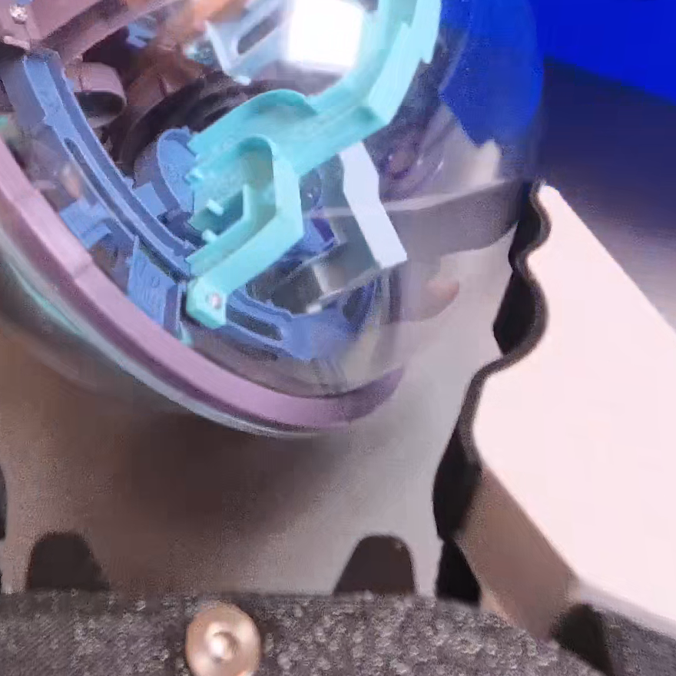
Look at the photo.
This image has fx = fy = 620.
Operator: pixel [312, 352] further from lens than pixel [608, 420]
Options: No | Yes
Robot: Yes
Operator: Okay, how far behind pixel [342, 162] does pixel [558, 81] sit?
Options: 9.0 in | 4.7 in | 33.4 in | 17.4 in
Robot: 4.7 in
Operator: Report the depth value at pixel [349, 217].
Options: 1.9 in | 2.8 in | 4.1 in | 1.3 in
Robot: 4.1 in
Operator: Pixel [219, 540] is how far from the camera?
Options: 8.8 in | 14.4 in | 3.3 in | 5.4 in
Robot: 8.8 in
